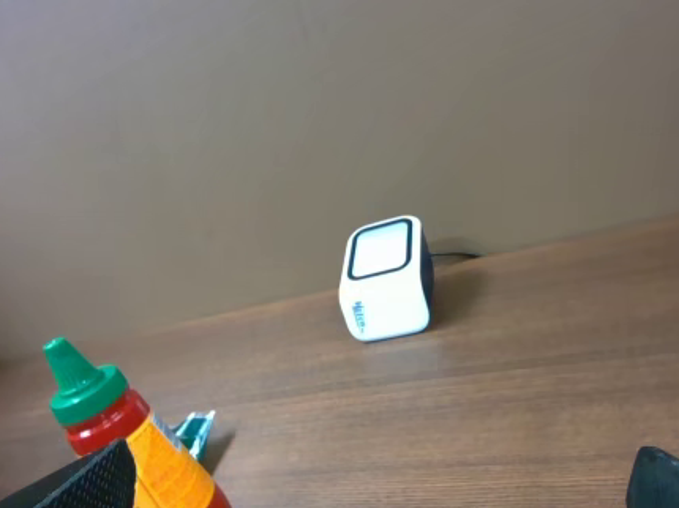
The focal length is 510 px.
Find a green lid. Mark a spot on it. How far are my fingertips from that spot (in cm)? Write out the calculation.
Where the fingertips would meet: pixel (380, 470), depth ≈ 9.5 cm
Green lid: pixel (90, 385), depth ≈ 28.5 cm
Forward = object depth - fingertip depth = 28.5 - 9.5 = 19.0 cm
Right of the fingertips ≈ -16.3 cm
Down from the fingertips ≈ 2.3 cm
Distance = √(forward² + right² + down²) = √(19.0² + (-16.3)² + 2.3²) = 25.1 cm
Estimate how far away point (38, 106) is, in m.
0.681
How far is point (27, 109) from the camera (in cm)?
68.7
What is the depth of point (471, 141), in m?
0.571
